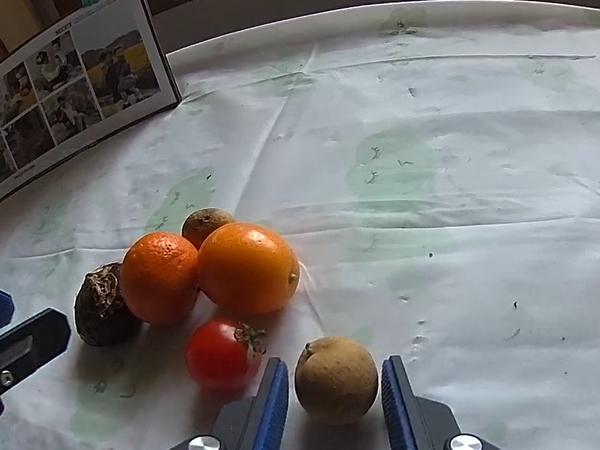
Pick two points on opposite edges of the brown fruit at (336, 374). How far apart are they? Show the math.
Physical size ≈ 2.8 cm
Edge pixels: (336, 336), (336, 424)
Size in the image = 424 − 336 = 88 px
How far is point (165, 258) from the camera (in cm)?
15.5
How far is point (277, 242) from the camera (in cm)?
15.4
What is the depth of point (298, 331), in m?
0.155
